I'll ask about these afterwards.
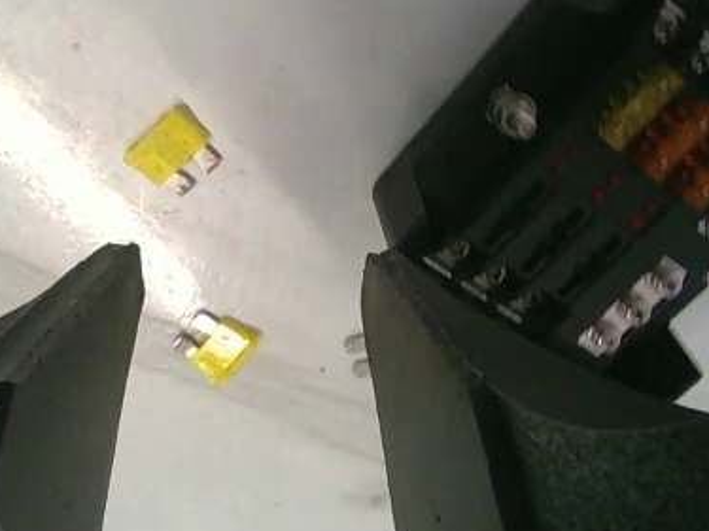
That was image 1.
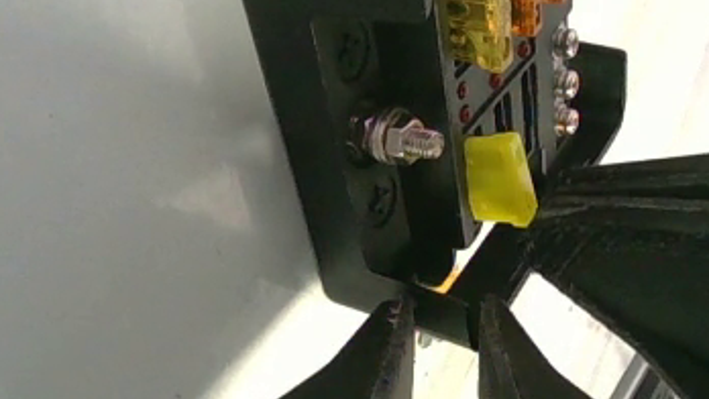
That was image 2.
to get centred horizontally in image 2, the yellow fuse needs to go left.
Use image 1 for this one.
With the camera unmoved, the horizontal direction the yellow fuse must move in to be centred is right.
